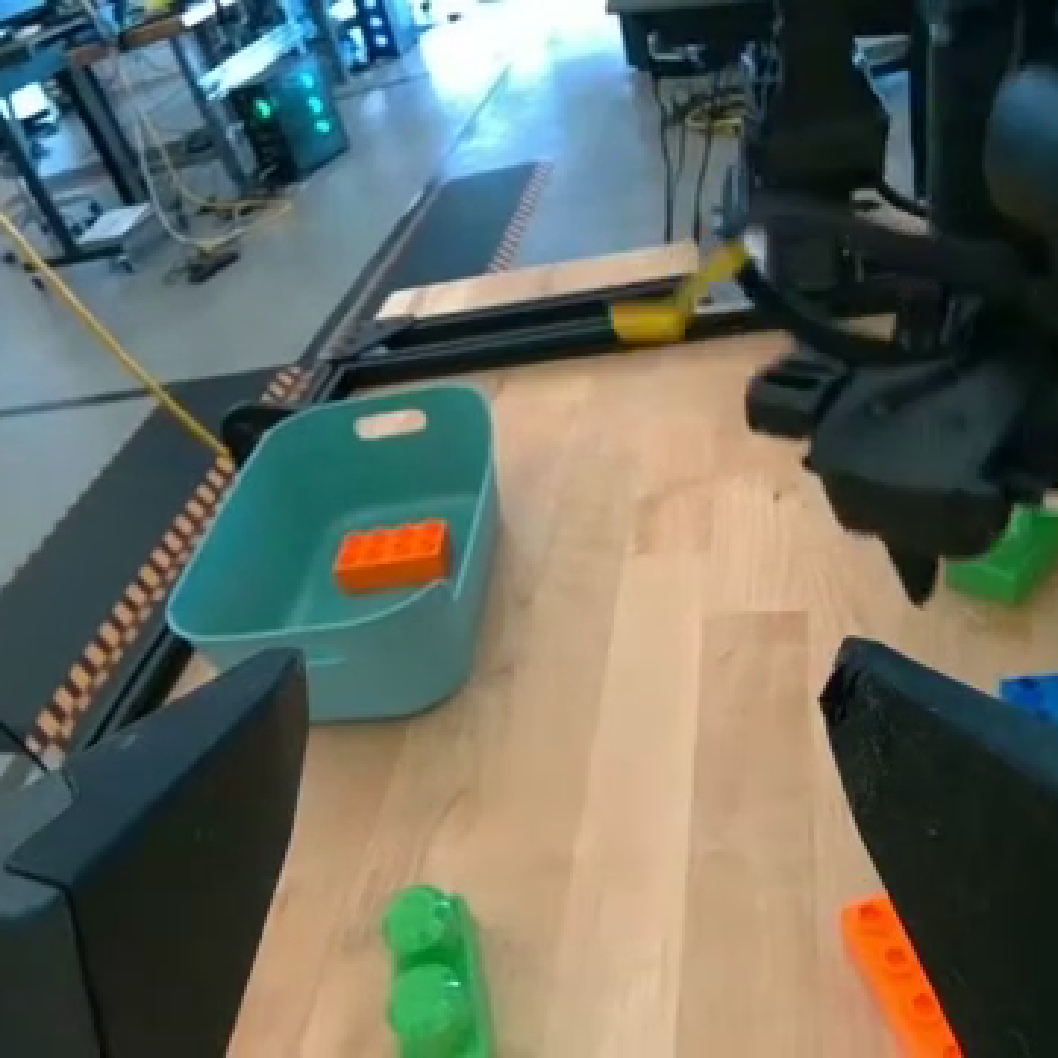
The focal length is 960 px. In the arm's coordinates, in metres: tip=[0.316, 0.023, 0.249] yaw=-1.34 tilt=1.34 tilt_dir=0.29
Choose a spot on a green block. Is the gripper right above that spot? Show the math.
Green block: at (436, 997)
Spot straight below the gripper: below the picture
Offset right in the picture ≈ -0.086 m
Offset up in the picture ≈ 0.100 m
Picture right, in the arm's axes = (cos(yaw), sin(yaw)) = (cos(-1.34), sin(-1.34)) = (0.229, -0.973)
Picture up, in the arm's axes = (-sin(yaw), cos(yaw)) = (0.973, 0.229)
Move = offset right · picture right + offset up · picture up = -0.086 · (0.229, -0.973) + 0.100 · (0.973, 0.229) = (0.078, 0.107) m
Goal = tip + move = (0.316, 0.023) + (0.078, 0.107) = (0.394, 0.130) m
Distance to move = √(0.078² + 0.107²) = 0.132 m
Lined up (within 0.02 m)? 0.132 ≥ 0.02, so no
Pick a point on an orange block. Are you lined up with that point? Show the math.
Orange block: at (392, 556)
Spot straight below the gripper: below the picture
Offset right in the picture ≈ -0.123 m
Offset up in the picture ≈ 0.375 m
Picture right, in the arm's axes = (cos(yaw), sin(yaw)) = (cos(-1.34), sin(-1.34)) = (0.229, -0.973)
Picture up, in the arm's axes = (-sin(yaw), cos(yaw)) = (0.973, 0.229)
Move = offset right · picture right + offset up · picture up = -0.123 · (0.229, -0.973) + 0.375 · (0.973, 0.229) = (0.337, 0.206) m
Goal = tip + move = (0.316, 0.023) + (0.337, 0.206) = (0.653, 0.229) m
Distance to move = √(0.337² + 0.206²) = 0.395 m
Lined up (within 0.02 m)? 0.395 ≥ 0.02, so no
